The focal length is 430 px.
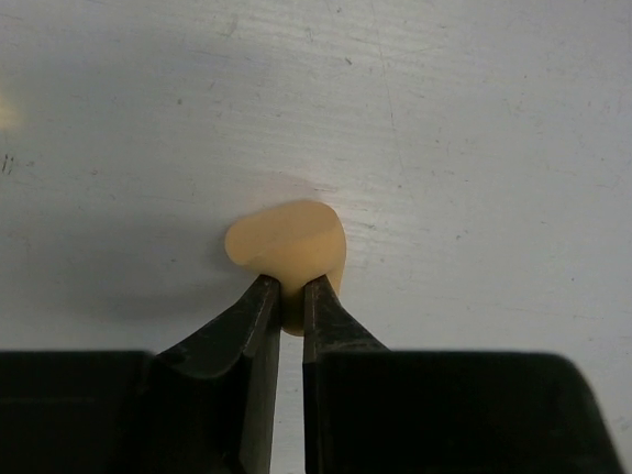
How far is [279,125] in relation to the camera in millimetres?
146

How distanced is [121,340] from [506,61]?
0.575ft

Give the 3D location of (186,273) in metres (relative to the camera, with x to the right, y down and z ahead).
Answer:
(-0.048, 0.013, 0.158)

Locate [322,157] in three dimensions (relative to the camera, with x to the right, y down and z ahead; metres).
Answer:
(0.002, -0.028, 0.153)

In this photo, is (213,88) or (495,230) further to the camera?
(495,230)

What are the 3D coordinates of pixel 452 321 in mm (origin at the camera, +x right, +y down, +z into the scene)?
(60, 37, 190)

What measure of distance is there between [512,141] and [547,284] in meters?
0.070

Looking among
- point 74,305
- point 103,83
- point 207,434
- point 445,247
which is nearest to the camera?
point 207,434

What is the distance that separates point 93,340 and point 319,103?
0.394ft

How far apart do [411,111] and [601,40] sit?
0.077 m

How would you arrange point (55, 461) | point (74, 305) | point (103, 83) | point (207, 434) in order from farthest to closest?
point (74, 305) → point (103, 83) → point (207, 434) → point (55, 461)

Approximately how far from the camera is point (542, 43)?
6.06 inches

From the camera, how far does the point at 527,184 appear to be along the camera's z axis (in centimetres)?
17.3

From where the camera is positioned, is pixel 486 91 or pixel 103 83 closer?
pixel 103 83

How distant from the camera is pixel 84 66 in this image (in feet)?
0.421

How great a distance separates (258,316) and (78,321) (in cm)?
9.4

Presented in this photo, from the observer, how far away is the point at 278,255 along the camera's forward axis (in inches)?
5.08

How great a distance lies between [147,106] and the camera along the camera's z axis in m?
0.136

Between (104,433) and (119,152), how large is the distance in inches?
4.97

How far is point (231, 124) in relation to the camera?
14.3 centimetres

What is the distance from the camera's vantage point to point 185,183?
0.147m

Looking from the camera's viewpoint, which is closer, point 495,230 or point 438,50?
point 438,50

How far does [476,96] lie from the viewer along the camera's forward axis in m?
0.156
